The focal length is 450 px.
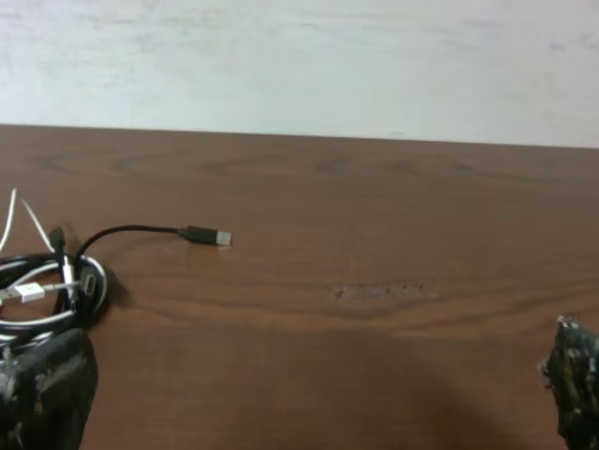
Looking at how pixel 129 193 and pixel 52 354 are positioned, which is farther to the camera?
pixel 129 193

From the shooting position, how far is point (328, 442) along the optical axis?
0.258m

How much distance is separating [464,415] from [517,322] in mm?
99

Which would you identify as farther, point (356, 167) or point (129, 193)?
point (356, 167)

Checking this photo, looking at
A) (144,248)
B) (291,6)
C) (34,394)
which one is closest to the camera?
(34,394)

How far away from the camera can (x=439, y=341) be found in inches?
12.56

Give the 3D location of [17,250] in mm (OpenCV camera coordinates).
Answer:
(-242, 22, 394)

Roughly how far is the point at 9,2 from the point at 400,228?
0.526 meters

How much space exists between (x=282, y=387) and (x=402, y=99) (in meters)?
0.411

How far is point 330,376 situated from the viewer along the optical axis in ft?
0.967

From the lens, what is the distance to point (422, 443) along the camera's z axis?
25.7 cm

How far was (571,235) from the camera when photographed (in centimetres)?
43.0

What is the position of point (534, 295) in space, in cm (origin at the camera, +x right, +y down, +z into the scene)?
(18.8, 5.7, 35.8)

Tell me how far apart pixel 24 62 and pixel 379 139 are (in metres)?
0.464

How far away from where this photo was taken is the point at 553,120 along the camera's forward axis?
0.576m

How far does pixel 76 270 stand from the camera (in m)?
0.339

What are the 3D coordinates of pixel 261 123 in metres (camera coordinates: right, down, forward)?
(-0.049, -0.134, 0.597)

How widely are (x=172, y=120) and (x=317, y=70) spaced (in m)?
0.204

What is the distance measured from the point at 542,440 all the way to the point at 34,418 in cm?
27.4

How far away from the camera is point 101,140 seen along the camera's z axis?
583 millimetres

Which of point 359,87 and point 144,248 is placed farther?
point 359,87

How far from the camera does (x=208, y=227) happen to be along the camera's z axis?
429 mm

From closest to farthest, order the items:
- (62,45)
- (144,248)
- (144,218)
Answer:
1. (144,248)
2. (144,218)
3. (62,45)
